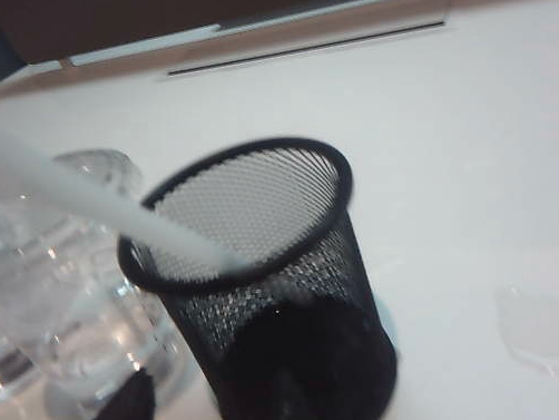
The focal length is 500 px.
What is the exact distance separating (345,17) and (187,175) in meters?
0.524

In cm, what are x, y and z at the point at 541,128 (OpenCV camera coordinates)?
(17.2, -5.4, 33.9)

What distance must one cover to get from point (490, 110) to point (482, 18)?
0.665 ft

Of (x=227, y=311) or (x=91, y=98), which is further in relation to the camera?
(x=91, y=98)

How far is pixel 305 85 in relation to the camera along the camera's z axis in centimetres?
52.3

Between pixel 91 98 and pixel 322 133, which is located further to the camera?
pixel 91 98

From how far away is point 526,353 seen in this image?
214 millimetres

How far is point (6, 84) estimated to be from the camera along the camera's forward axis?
0.988 metres

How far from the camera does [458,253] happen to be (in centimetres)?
27.0

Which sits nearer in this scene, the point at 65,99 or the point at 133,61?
the point at 65,99

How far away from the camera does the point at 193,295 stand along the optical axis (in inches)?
6.19

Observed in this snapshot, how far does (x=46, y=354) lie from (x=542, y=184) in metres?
0.271

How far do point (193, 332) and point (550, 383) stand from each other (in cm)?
13.8

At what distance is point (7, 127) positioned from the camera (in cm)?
73.2

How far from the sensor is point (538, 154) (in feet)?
1.043

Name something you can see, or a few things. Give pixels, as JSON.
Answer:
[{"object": "straw", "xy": [67, 187]}, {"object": "holder", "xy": [266, 305]}]

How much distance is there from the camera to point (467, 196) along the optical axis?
0.305m

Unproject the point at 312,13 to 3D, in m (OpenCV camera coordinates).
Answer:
(0.048, -0.286, 0.733)
